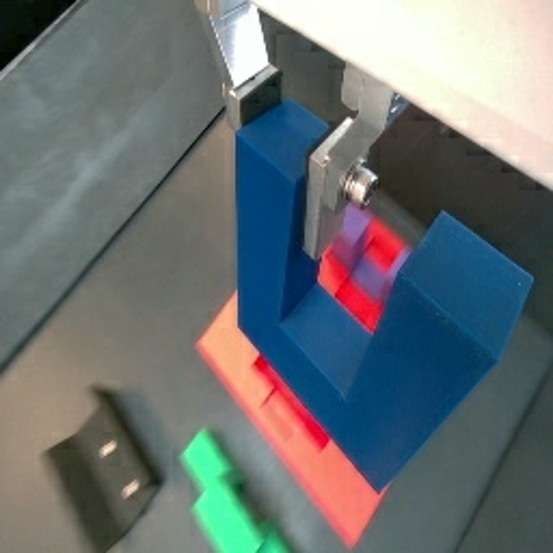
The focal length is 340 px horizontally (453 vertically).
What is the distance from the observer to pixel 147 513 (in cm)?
40.6

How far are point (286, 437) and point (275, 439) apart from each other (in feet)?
0.038

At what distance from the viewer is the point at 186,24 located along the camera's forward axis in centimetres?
53.4

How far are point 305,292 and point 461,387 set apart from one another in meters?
0.082

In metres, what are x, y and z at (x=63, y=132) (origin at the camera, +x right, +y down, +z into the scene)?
(-0.300, -0.156, 0.485)

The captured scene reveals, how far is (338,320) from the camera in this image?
164 mm

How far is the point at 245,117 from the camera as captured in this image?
12.7cm

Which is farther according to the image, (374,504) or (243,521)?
(374,504)

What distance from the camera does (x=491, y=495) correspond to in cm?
35.5

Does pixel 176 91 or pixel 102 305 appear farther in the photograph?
pixel 176 91

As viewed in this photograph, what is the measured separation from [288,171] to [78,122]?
494mm

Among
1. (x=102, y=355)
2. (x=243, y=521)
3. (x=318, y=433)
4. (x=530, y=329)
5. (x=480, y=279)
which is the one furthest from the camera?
(x=102, y=355)

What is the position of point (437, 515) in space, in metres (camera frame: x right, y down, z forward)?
(0.182, 0.196, 0.364)

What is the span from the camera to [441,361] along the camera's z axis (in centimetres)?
9.8

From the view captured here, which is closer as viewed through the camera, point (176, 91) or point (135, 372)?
point (135, 372)

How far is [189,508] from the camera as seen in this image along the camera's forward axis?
15.77 inches

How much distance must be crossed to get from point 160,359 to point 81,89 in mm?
318

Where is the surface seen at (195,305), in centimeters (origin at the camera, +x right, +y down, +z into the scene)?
(-10.6, 3.1, 47.8)

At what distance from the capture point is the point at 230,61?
4.69 inches

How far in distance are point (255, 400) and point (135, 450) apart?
0.502 feet

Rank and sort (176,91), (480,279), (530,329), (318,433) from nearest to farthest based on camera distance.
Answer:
(480,279)
(318,433)
(530,329)
(176,91)

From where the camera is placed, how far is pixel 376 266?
1.348 feet

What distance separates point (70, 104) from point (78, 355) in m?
0.272
